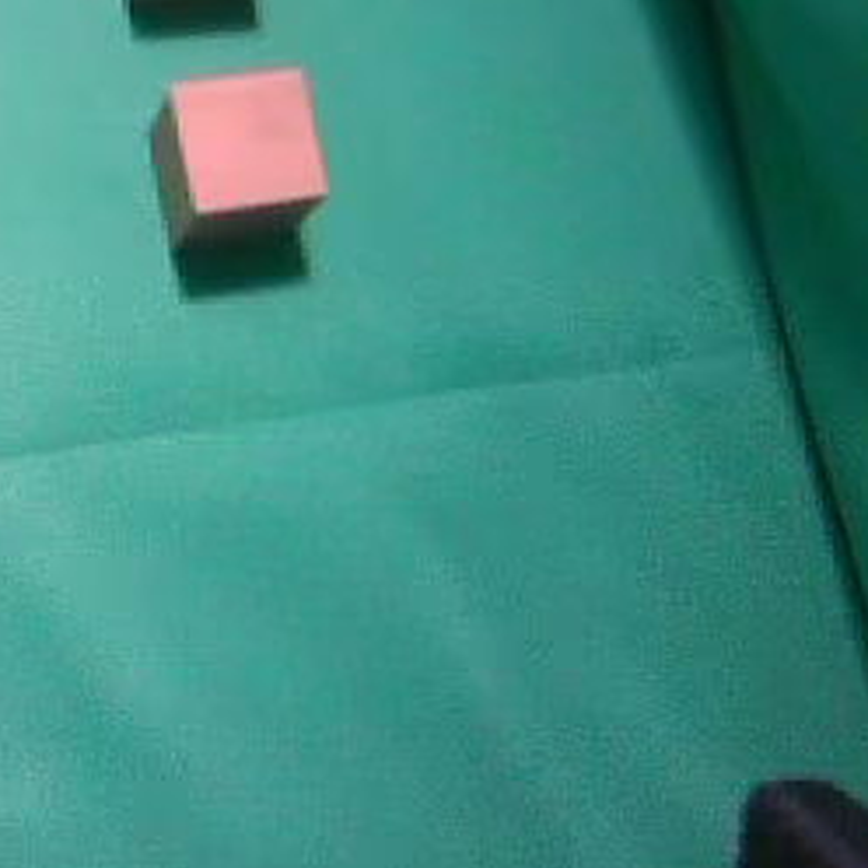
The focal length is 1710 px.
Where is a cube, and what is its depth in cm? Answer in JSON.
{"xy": [232, 138], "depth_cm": 37.4}
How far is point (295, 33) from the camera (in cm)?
41.0
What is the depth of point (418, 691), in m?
0.385
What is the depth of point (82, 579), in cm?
37.5
